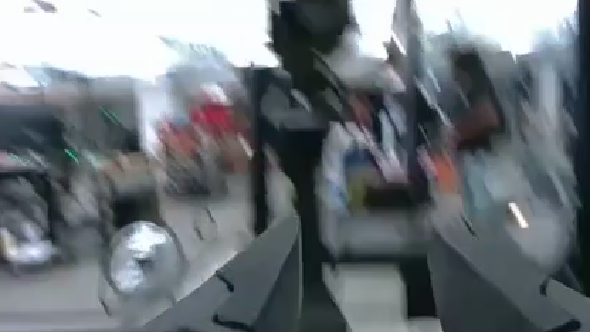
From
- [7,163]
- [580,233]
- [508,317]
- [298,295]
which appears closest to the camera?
[508,317]

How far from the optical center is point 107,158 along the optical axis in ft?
13.026

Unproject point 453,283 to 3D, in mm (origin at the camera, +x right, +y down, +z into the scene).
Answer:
(31, 23, 87)

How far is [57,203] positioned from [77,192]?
0.180 meters

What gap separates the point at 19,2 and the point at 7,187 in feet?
4.895

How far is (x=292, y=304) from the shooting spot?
91mm

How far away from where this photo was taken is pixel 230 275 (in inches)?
2.97

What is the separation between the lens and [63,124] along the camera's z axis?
153.70 inches

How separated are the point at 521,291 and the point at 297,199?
0.530 meters

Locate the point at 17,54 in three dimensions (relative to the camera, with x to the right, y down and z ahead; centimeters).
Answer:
(-222.0, -89.7, 382.2)

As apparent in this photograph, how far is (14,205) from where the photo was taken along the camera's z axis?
3.905 meters

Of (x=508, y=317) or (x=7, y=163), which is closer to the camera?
(x=508, y=317)

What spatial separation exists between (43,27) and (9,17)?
10.02 inches

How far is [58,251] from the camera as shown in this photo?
3.972 metres

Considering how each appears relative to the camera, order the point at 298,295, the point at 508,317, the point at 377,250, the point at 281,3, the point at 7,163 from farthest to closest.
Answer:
the point at 7,163, the point at 377,250, the point at 281,3, the point at 298,295, the point at 508,317

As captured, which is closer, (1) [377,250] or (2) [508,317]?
(2) [508,317]

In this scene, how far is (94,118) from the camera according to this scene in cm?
394.1

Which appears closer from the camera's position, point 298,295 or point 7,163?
point 298,295

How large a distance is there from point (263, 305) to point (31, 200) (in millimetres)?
4414

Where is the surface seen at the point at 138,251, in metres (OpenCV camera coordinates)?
(-1.015, 0.559, 3.081)

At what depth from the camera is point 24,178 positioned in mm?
3899

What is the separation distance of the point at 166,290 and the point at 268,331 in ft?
10.662

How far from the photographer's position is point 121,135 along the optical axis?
13.044 ft
